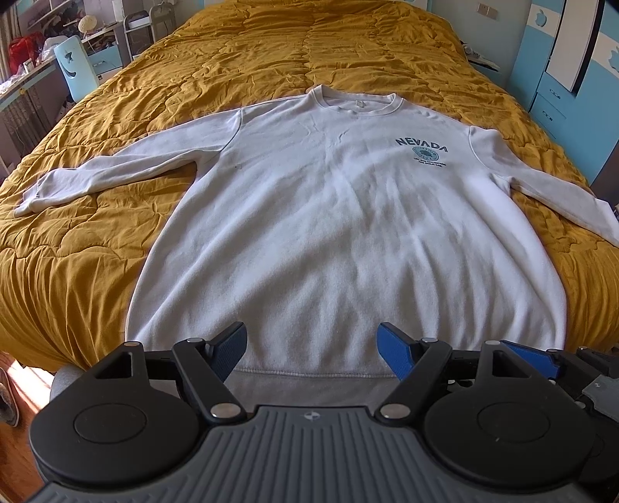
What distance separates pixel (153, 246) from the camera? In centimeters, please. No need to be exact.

About 27 cm from the camera.

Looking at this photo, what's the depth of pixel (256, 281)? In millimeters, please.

It's roughly 247 mm from the lens.

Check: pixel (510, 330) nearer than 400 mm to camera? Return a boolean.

True

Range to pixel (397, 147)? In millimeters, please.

About 433 mm.

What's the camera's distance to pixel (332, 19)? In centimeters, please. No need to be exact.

About 117 cm.

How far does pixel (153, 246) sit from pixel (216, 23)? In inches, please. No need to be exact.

Close to 59 in.

